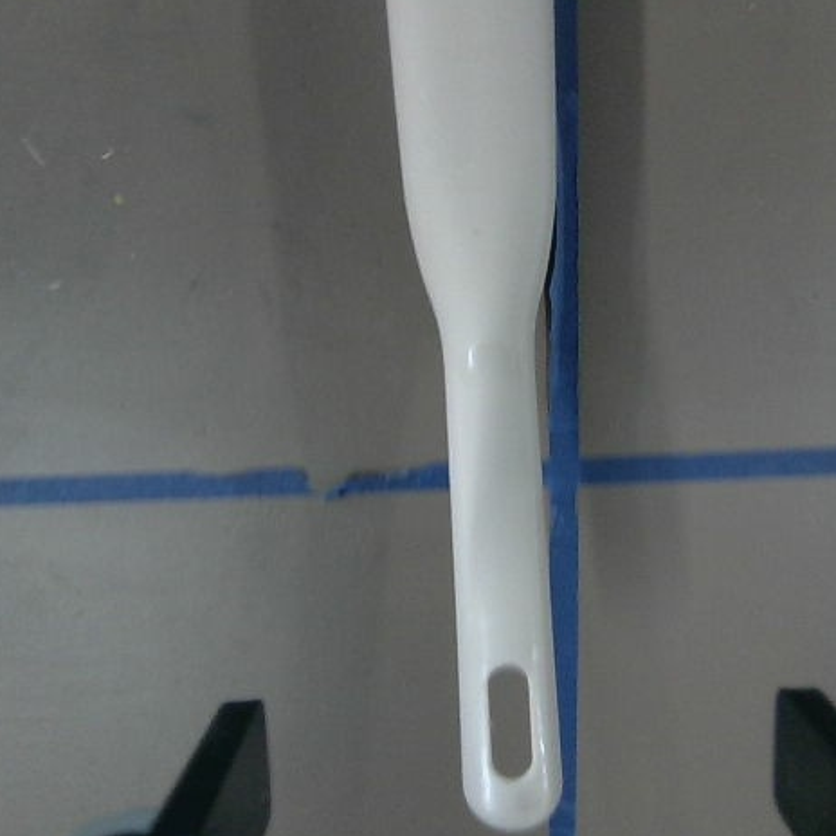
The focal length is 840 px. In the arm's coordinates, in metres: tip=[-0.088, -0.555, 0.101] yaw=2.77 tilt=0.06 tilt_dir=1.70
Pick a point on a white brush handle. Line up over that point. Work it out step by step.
White brush handle: at (471, 42)
Going straight down, the gripper lands at: (498, 629)
Error right in the image ~ -0.004 m
Error up in the image ~ 0.137 m
Image right, in the arm's axes = (cos(yaw), sin(yaw)) = (cos(2.77), sin(2.77)) = (-0.932, 0.363)
Image up, in the arm's axes = (-sin(yaw), cos(yaw)) = (-0.363, -0.932)
Move = error right * image right + error up * image up = -0.004 * (-0.932, 0.363) + 0.137 * (-0.363, -0.932) = (-0.046, -0.129) m
Goal = tip + move = (-0.088, -0.555) + (-0.046, -0.129) = (-0.134, -0.684) m
Length of the move = sqrt((-0.046)**2 + (-0.129)**2) = 0.137 m
Lined up before moving (within 0.02 m)? 0.137 >= 0.02, so no
